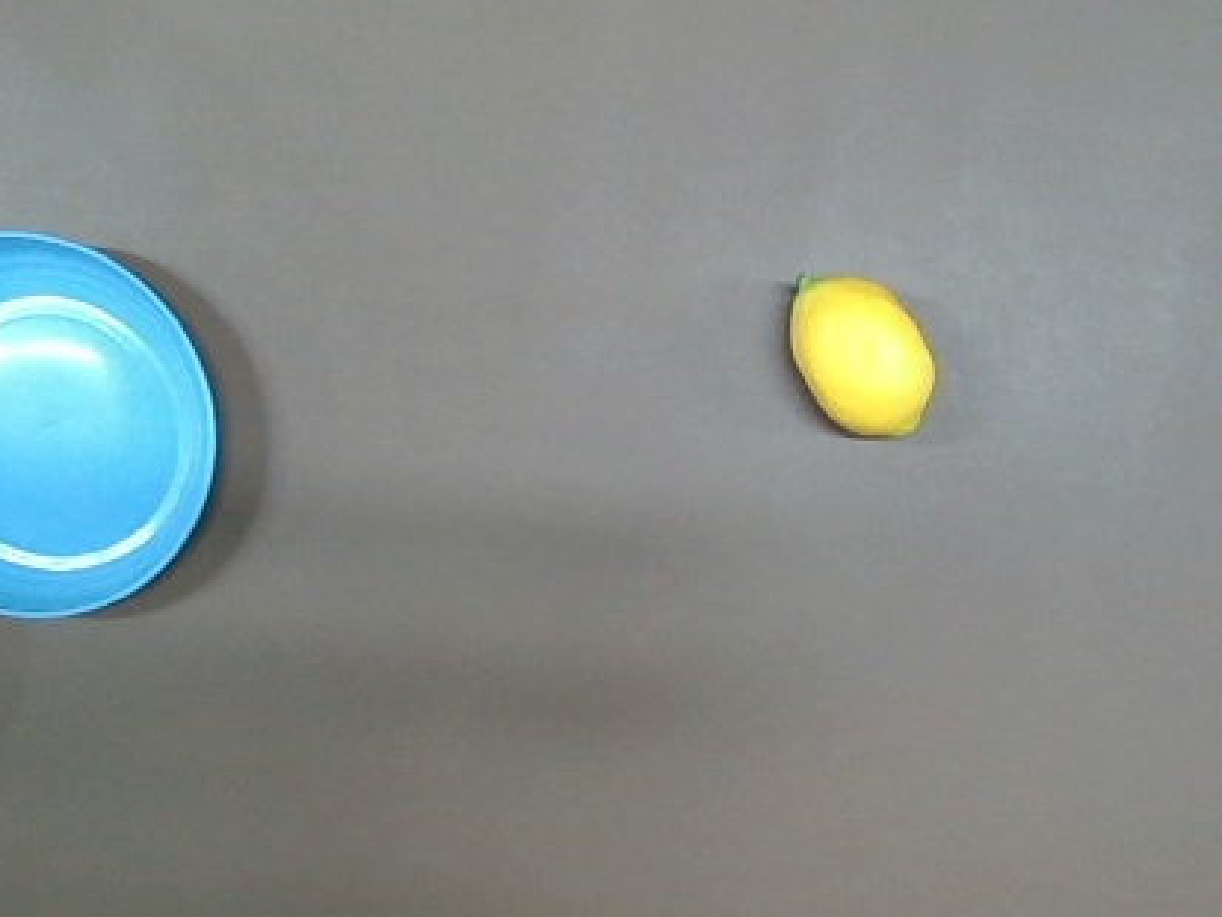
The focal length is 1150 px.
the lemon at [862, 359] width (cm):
6.8
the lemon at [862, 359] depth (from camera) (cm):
54.1
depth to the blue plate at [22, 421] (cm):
59.3
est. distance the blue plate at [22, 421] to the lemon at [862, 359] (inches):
17.2
